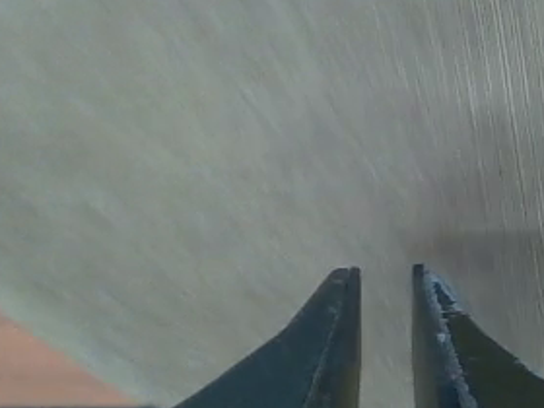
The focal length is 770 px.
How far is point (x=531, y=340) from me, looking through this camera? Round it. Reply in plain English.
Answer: The camera is 18 centimeters from point (x=531, y=340).
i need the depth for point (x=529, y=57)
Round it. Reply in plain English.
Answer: Approximately 16 centimeters.
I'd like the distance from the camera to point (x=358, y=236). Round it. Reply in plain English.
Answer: Close to 19 centimeters.
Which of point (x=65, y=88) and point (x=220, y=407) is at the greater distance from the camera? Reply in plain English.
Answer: Point (x=65, y=88) is the more distant one.
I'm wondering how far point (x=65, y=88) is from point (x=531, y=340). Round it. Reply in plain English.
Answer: Approximately 13 centimeters.
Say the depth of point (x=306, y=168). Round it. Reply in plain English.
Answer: Close to 19 centimeters.
